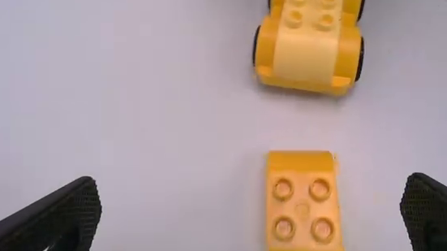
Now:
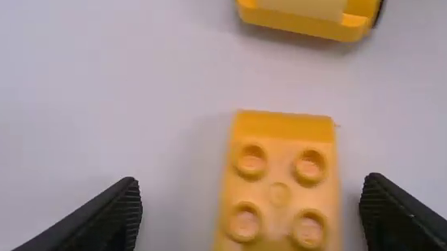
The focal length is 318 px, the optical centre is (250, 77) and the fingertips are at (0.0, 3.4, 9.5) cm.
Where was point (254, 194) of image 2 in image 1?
[287, 209]
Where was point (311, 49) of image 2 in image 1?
[311, 98]
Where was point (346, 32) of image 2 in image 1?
[336, 89]
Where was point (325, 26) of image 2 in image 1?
[321, 86]
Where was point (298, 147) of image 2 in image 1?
[311, 176]
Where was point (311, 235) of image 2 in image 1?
[324, 232]
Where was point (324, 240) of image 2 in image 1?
[333, 234]
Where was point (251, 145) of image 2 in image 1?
[281, 178]
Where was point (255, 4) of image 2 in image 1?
[271, 73]
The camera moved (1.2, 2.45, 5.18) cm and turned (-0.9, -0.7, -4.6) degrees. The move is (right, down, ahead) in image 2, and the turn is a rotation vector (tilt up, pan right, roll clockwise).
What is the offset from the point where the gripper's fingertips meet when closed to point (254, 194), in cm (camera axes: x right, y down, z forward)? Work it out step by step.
In image 1: (287, 209)
Lens distortion: small
Corrected for the turn = (287, 209) rotated by (0.9, 0.7, 4.6) degrees = (280, 206)
Shift in x = 280 - 254 = 26 px
Pixels from centre = 280 - 250 = 30 px
Depth = (focal length · move right - pixels from centre · move ahead) / shift = (318 · 1.2 - 30 · 5.18) / 26 = (381.6 - 155.4) / 26 = 226.2 / 26 = 8.7 cm
Right of the camera = (x - centre x) · depth / focal length = (254 - 250) · 8.7 / 318 = 0.1 cm
Down from the camera = (y - centre y) · depth / focal length = (194 - 77) · 8.7 / 318 = 3.2 cm
From the fingertips = (right, down, depth) - fingertips = (0.1, 3.2, 8.7) - (0.0, 3.4, 9.5) = (0.1, -0.2, -0.8) cm
Between the fingers? yes
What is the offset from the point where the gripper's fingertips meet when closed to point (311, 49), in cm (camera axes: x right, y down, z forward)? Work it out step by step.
In image 1: (311, 98)
Lens distortion: small
Corrected for the turn = (311, 98) rotated by (0.9, 0.7, 4.6) degrees = (313, 98)
Shift in y = 98 - 49 = 49 px
Pixels from centre = 98 - 77 = 21 px
Depth = (focal length · move down - pixels from centre · move ahead) / shift = (318 · 2.45 - 21 · 5.18) / 49 = (779.1 - 108.78) / 49 = 670.32 / 49 = 13.7 cm
Right of the camera = (x - centre x) · depth / focal length = (311 - 250) · 13.7 / 318 = 2.6 cm
Down from the camera = (y - centre y) · depth / focal length = (49 - 77) · 13.7 / 318 = -1.2 cm
From the fingertips = (right, down, depth) - fingertips = (2.6, -1.2, 13.7) - (0.0, 3.4, 9.5) = (2.6, -4.6, 4.2) cm
Between the fingers? no
